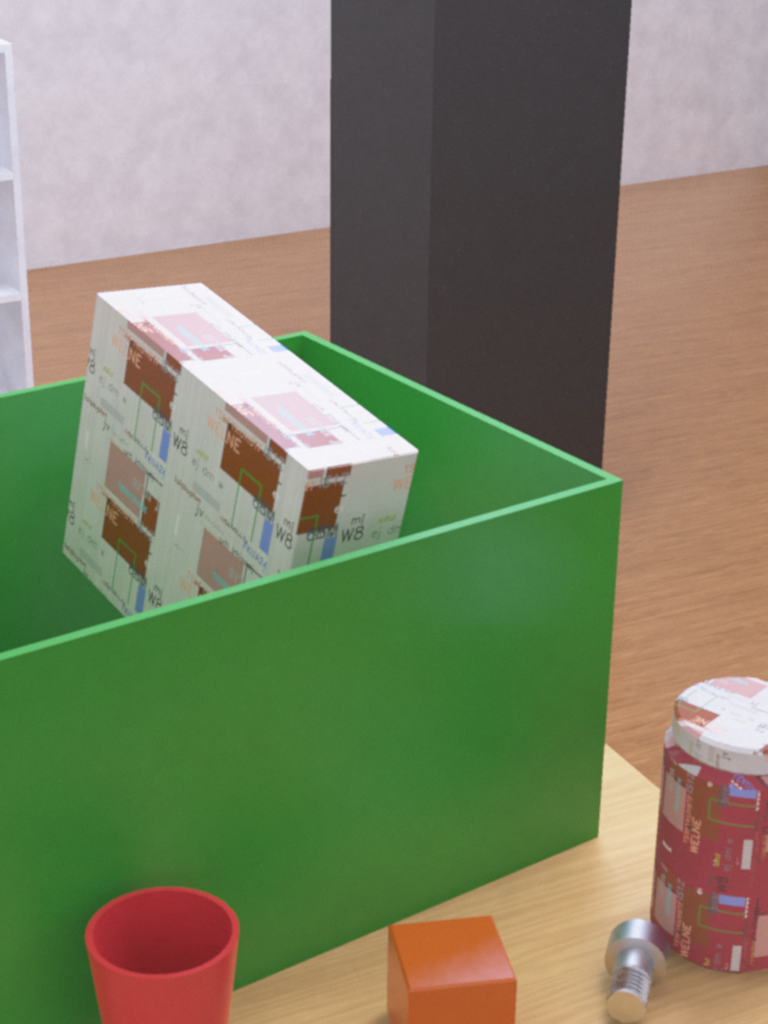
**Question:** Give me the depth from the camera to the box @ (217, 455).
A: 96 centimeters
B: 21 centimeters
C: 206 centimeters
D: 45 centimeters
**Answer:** A: 96 centimeters

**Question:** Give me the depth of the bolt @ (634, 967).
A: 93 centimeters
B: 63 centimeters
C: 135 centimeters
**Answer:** A: 93 centimeters

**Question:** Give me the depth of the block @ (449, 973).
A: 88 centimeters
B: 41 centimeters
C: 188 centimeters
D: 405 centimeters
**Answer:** A: 88 centimeters

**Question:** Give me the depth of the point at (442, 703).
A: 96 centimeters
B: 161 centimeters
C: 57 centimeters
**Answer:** A: 96 centimeters

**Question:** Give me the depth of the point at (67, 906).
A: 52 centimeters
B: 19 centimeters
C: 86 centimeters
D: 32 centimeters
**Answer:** C: 86 centimeters

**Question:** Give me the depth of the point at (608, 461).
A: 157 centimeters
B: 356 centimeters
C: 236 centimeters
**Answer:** B: 356 centimeters

